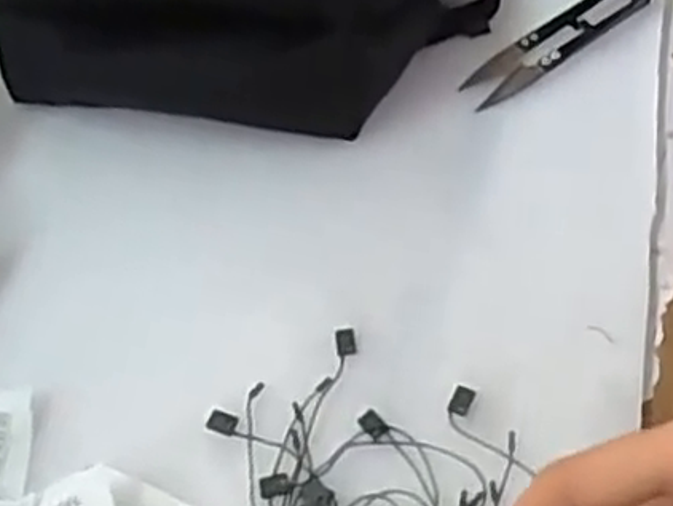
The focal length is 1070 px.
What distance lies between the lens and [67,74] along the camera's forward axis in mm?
453

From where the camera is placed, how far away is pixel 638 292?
1.334ft

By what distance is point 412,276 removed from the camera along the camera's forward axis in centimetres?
42.2

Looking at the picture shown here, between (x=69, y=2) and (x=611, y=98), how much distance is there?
22.9 cm

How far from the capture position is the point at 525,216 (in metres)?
0.43

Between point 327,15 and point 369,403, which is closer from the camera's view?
point 369,403

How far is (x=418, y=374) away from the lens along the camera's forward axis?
395 millimetres

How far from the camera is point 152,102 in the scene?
1.499 ft

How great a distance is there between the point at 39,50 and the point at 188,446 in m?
0.18

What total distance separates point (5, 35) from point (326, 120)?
140 millimetres

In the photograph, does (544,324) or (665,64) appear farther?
(665,64)

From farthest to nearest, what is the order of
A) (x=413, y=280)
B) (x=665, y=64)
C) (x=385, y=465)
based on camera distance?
(x=665, y=64) > (x=413, y=280) > (x=385, y=465)

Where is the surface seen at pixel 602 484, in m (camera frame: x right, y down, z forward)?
(0.066, 0.057, 0.266)

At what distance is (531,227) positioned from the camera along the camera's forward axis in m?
0.42

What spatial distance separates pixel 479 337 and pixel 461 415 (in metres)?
0.03

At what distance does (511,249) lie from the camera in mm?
422

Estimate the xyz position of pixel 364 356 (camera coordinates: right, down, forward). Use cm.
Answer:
(1.1, 3.8, 40.2)

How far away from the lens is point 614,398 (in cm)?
38.4

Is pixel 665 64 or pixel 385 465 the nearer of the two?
pixel 385 465

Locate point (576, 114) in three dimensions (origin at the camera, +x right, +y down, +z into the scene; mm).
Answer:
(103, -59, 452)

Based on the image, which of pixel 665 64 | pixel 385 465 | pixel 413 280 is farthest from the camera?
pixel 665 64

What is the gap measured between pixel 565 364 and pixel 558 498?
5.01 inches

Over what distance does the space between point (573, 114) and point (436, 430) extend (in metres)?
0.15
